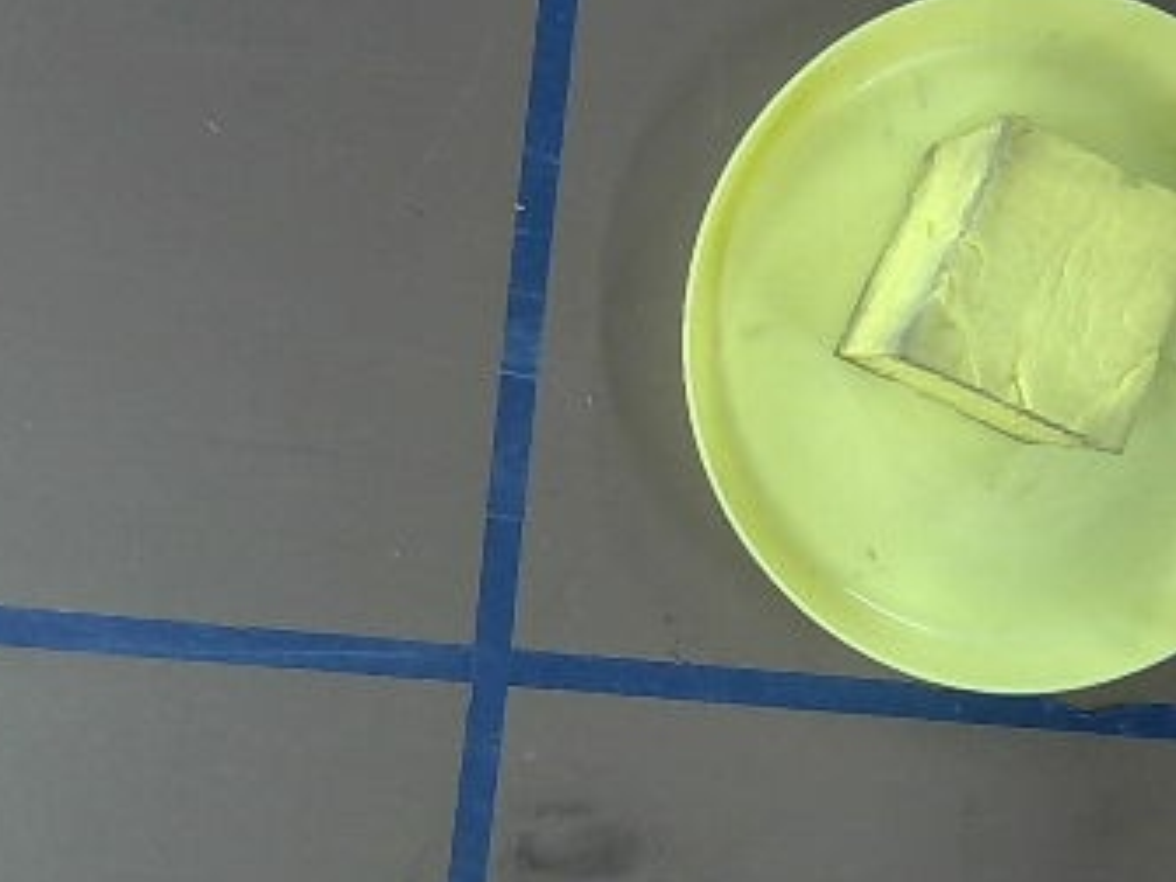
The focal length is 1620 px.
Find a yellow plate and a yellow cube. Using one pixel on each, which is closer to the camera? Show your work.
Yellow plate: pixel (988, 561), depth ≈ 43.6 cm
Yellow cube: pixel (1027, 281), depth ≈ 37.4 cm
Compare the depths: 37.4 < 43.6
Closer to the camera: yellow cube
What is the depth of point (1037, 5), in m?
0.419
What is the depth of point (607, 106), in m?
0.419
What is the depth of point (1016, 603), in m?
0.436
